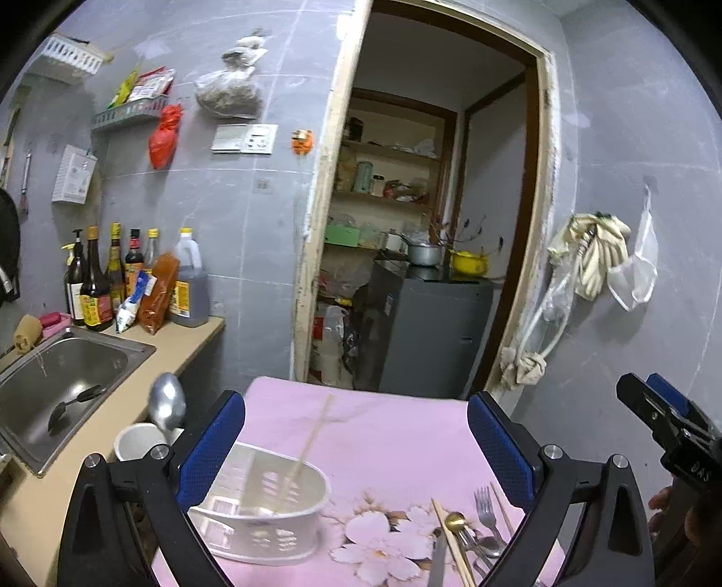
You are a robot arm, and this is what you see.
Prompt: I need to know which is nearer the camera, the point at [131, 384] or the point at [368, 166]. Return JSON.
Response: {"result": "point at [131, 384]"}

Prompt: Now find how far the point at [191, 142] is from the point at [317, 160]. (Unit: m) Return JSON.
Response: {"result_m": 0.370}

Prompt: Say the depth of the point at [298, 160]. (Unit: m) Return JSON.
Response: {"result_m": 0.616}

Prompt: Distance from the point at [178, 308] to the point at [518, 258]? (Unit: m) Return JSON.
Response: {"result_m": 1.064}

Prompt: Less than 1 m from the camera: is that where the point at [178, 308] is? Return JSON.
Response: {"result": true}

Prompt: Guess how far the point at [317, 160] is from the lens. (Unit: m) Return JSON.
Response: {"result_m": 0.626}

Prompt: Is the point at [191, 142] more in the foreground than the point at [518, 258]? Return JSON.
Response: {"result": true}

